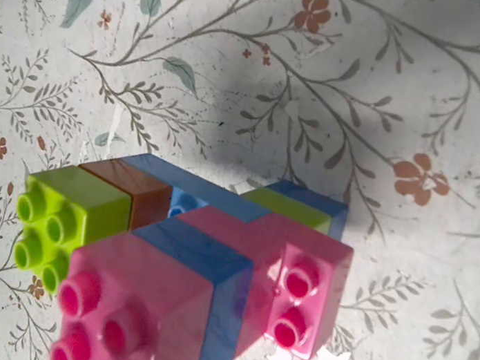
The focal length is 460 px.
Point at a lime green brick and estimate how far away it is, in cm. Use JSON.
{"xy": [70, 206], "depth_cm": 14.9}
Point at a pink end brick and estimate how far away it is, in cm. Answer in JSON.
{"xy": [135, 304], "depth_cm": 10.7}
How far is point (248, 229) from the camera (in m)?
0.149
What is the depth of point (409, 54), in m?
0.176
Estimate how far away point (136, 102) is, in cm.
25.5
